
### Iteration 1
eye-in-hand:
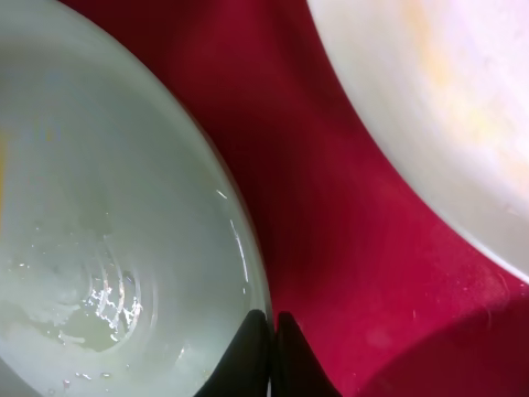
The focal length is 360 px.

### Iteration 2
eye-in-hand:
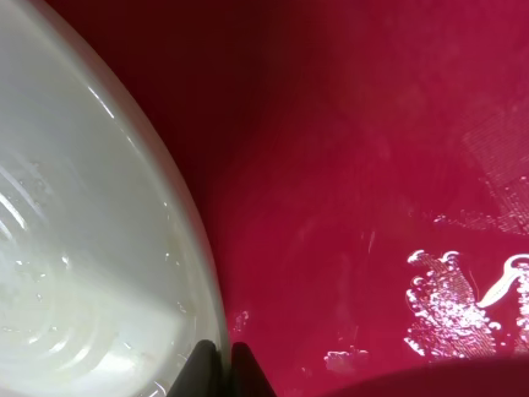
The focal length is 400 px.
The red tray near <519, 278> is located 2.6 inches from the end effector's fingertips.
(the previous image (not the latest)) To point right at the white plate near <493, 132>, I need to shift 1.9 inches right and 2.0 inches up.
